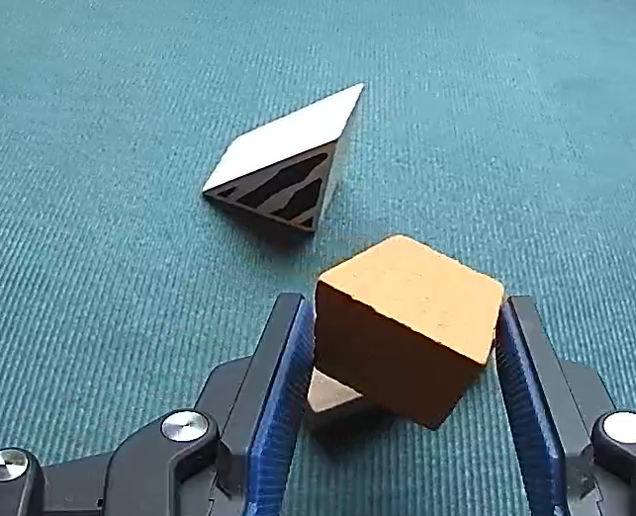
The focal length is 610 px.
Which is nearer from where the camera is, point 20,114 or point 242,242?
point 242,242

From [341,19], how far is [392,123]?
0.078m

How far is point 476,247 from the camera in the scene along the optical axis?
8.02 inches

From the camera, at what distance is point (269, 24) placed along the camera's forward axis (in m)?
0.271

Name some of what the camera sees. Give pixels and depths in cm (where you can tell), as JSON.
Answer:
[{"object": "striped black-and-white wedge", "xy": [287, 165], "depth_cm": 18.0}, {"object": "brown block", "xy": [336, 397]}, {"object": "orange block", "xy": [406, 338], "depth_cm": 10.2}]

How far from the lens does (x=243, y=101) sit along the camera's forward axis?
235mm

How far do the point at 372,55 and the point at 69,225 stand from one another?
155 millimetres

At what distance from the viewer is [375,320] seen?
0.346ft

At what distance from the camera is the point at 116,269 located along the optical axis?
0.592ft

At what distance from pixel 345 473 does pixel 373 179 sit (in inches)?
4.24

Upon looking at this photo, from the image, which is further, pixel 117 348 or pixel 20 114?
pixel 20 114

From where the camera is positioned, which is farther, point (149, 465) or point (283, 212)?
point (283, 212)

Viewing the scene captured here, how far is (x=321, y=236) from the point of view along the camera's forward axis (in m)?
0.199

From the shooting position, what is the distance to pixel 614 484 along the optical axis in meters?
0.072

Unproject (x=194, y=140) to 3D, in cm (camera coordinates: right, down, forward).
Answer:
(-4.6, -4.2, 21.7)

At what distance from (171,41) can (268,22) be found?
0.049m

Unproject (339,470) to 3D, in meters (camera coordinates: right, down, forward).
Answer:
(0.004, 0.056, 0.153)

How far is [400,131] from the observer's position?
235mm
